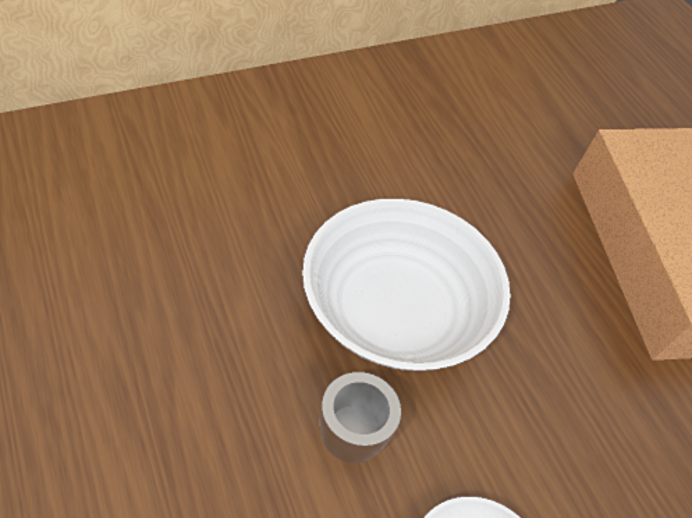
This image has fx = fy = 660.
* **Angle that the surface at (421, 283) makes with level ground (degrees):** 0 degrees
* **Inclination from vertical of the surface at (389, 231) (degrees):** 39 degrees
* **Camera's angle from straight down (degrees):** 38 degrees
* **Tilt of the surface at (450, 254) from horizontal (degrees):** 50 degrees
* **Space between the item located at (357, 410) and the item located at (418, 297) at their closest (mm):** 6 mm
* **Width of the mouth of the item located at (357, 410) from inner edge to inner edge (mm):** 23 mm
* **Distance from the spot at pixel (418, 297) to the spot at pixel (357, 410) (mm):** 70 mm
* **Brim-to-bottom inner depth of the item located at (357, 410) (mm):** 21 mm
